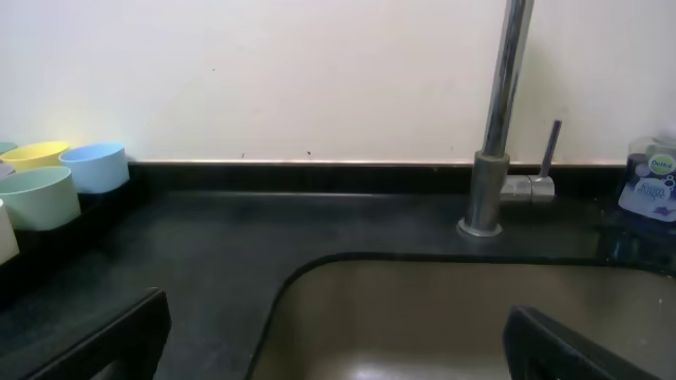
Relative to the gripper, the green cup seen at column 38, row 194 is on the left.
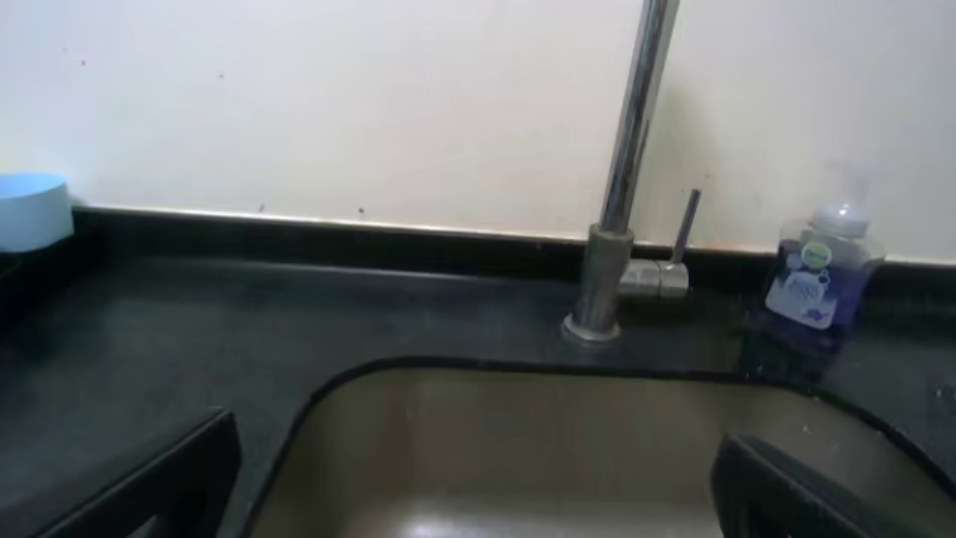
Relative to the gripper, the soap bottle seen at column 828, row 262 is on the right.
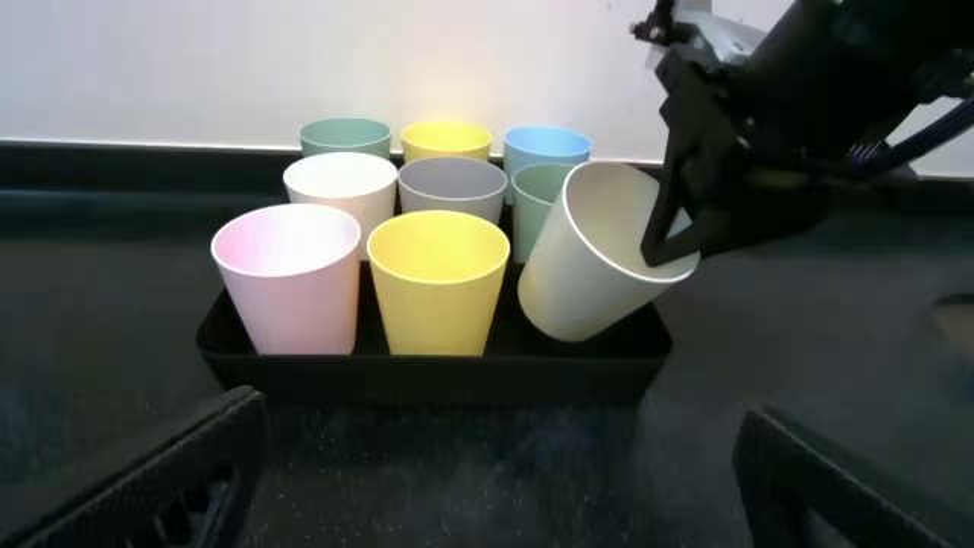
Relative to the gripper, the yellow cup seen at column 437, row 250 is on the left.
